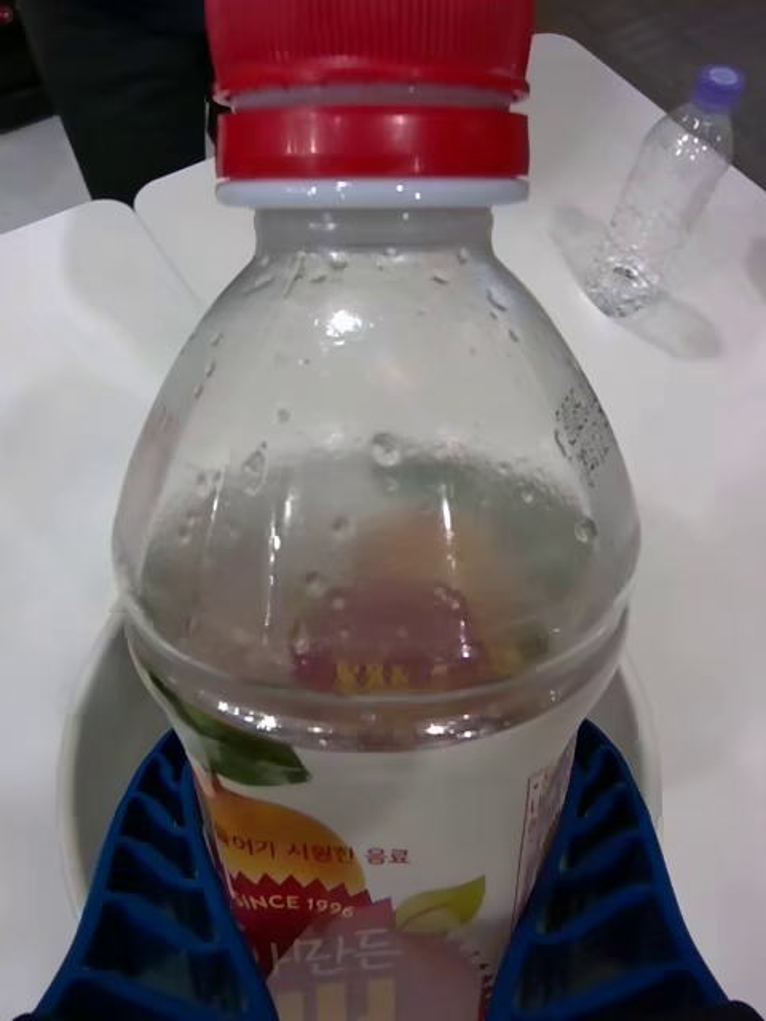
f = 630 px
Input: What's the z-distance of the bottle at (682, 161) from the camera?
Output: Estimated at 0.472 m.
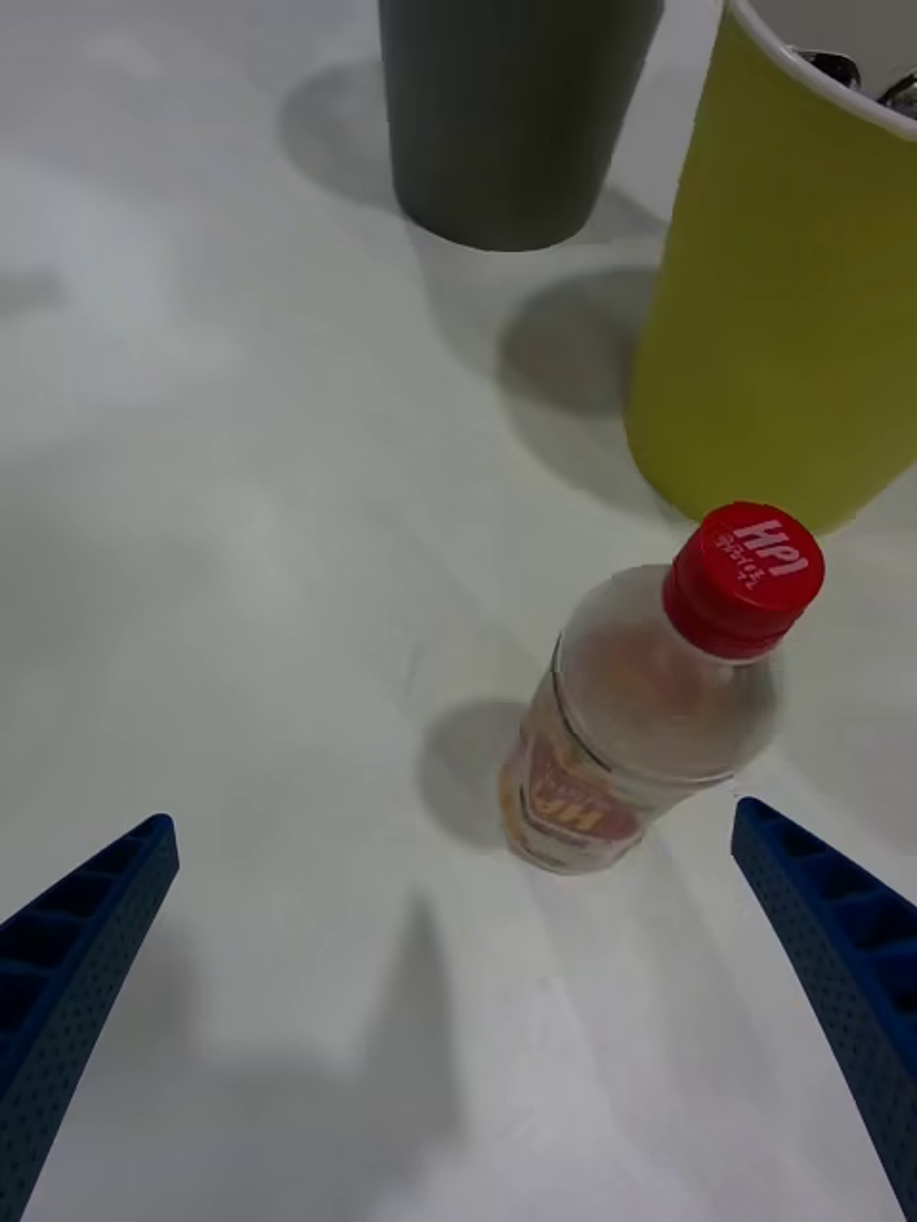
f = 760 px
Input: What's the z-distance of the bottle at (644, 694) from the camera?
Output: Estimated at 0.194 m.
